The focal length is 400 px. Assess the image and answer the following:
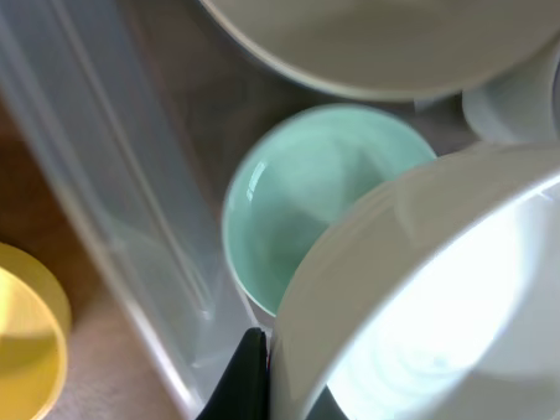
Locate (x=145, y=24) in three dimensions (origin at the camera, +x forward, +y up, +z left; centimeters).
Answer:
(22.1, 10.3, 7.5)

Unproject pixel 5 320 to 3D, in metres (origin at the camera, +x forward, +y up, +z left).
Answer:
(0.249, -0.069, 0.172)

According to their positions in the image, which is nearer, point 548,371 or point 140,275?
point 548,371

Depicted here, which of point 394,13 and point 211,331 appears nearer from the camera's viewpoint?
point 394,13

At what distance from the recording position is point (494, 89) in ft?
0.693

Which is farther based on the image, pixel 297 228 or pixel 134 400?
pixel 134 400

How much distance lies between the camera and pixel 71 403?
0.893ft

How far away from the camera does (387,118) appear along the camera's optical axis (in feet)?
0.723

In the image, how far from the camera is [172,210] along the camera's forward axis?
25.0 centimetres

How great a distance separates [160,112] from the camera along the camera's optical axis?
0.234 metres

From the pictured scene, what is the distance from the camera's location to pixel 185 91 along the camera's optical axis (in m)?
0.233

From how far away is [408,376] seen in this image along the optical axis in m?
0.125

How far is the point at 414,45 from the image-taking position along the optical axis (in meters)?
0.196

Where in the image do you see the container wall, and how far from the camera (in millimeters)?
(91, 169), 236 millimeters

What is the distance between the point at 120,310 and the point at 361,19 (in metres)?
0.225

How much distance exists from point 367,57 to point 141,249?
0.568 ft

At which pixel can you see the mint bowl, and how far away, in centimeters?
(300,206), 24.6 centimeters

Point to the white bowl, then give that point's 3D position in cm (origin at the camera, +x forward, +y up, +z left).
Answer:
(473,291), at (11.8, -2.4, -5.7)

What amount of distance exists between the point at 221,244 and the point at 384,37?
15.3cm

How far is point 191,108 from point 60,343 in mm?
151
